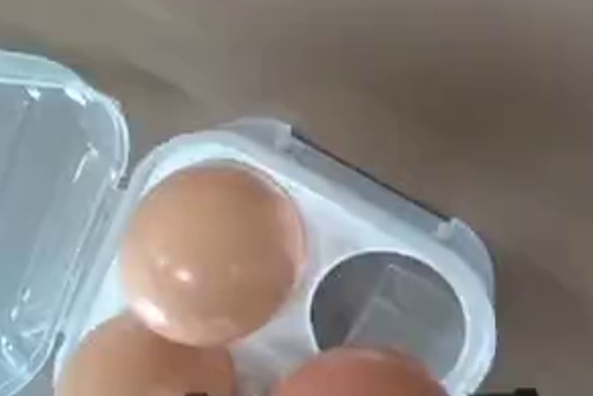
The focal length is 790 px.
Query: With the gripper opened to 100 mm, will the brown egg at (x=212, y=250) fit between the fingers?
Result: yes
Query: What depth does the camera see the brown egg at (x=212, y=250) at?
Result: about 179 mm
